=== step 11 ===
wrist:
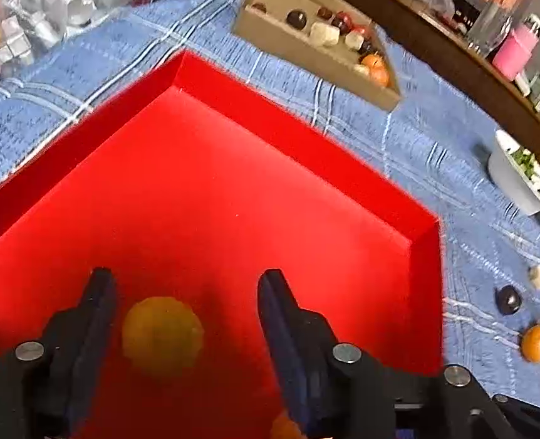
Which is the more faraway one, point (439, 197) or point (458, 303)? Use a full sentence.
Looking at point (439, 197) and point (458, 303), the one further back is point (439, 197).
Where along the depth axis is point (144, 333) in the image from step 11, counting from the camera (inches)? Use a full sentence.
The distance from the camera to point (144, 333) in the image from step 11 is 5.0 inches.
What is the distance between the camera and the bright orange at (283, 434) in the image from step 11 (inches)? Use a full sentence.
The bright orange at (283, 434) in the image from step 11 appears at a camera distance of 5.6 inches.
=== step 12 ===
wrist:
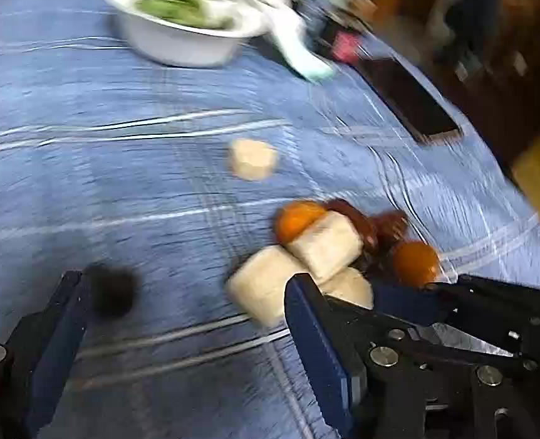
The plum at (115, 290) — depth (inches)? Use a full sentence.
From the viewpoint of this photo, the plum at (115, 290) is 6.4 inches away.
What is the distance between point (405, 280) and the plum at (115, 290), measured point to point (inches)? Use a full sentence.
Point (405, 280) and the plum at (115, 290) are 6.8 inches apart.
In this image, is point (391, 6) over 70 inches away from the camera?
no
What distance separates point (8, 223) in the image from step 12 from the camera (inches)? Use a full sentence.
From the look of it, point (8, 223) in the image from step 12 is 6.6 inches from the camera.
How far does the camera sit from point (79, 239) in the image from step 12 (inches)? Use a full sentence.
From where the picture was taken, point (79, 239) in the image from step 12 is about 7.1 inches away.
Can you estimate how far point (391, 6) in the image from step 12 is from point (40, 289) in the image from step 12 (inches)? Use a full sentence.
From point (40, 289) in the image from step 12 to point (391, 6) in the image from step 12 it is 37.2 inches.
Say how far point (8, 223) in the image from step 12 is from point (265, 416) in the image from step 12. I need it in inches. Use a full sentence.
Measured point to point, point (8, 223) in the image from step 12 and point (265, 416) in the image from step 12 are 6.4 inches apart.
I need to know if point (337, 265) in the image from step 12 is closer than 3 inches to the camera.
no
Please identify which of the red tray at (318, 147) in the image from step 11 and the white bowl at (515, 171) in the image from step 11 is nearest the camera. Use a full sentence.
The red tray at (318, 147) in the image from step 11 and the white bowl at (515, 171) in the image from step 11 differ in depth, and the closer of them is the red tray.
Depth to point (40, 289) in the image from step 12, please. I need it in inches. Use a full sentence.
In camera coordinates, point (40, 289) in the image from step 12 has a depth of 6.2 inches.
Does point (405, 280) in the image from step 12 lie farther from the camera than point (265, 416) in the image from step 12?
yes
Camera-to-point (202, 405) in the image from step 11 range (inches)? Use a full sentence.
Looking through the camera, point (202, 405) in the image from step 11 is about 5.8 inches away.
